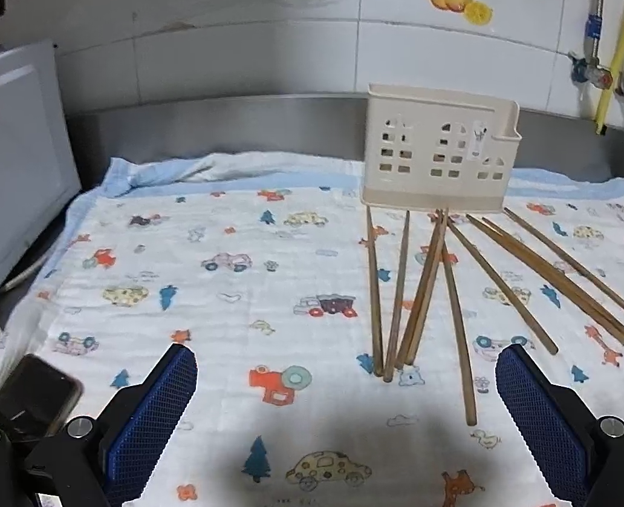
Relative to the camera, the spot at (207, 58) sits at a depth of 47.3cm.
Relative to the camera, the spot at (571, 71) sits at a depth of 46.3cm.
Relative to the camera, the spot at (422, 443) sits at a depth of 21.8cm.
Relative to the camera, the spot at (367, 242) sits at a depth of 39.9cm.
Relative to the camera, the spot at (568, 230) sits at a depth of 41.7cm.
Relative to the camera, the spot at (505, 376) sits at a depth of 9.7cm.
